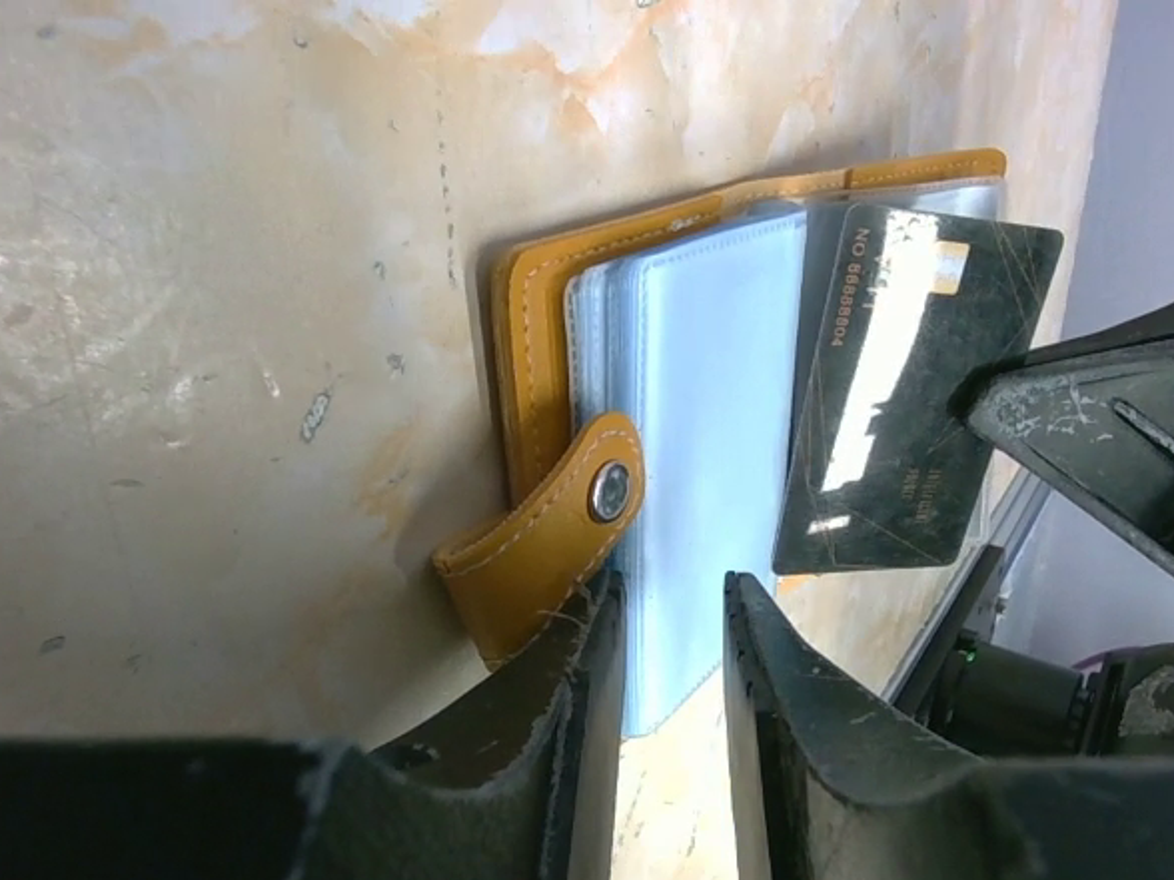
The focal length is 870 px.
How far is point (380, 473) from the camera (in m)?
0.112
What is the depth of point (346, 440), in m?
0.106
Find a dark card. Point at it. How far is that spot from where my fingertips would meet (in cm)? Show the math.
Where the fingertips would meet: pixel (671, 591), depth ≈ 14.9 cm
Dark card: pixel (941, 278), depth ≈ 18.5 cm
Ahead = object depth - fingertip depth = 18.5 - 14.9 = 3.6 cm
Right of the fingertips ≈ 5.8 cm
Down from the fingertips ≈ -6.3 cm
Distance = √(ahead² + right² + down²) = √(3.6² + 5.8² + (-6.3)²) = 9.3 cm
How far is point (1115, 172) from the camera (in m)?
0.555
